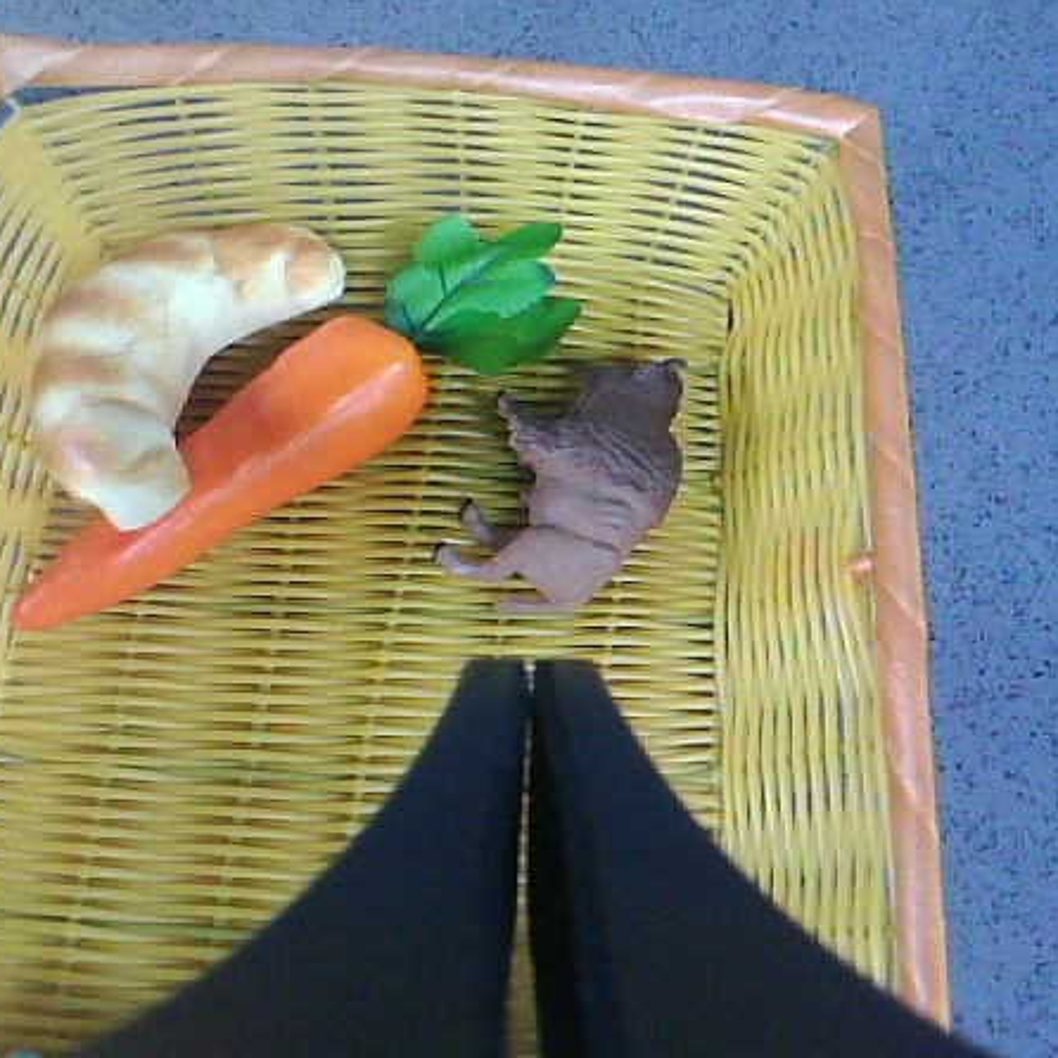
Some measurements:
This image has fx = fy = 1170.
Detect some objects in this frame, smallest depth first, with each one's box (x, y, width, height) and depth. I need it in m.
1. toy croissant: [31, 223, 315, 306]; 0.335 m
2. orange toy carrot: [12, 216, 567, 413]; 0.350 m

